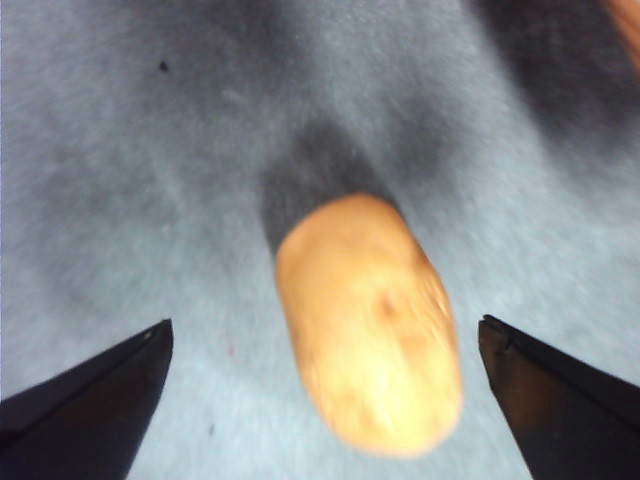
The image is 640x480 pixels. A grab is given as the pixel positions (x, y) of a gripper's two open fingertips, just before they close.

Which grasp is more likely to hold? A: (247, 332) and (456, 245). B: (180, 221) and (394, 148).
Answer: A

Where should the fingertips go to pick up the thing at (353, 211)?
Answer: [[256, 340], [462, 282]]

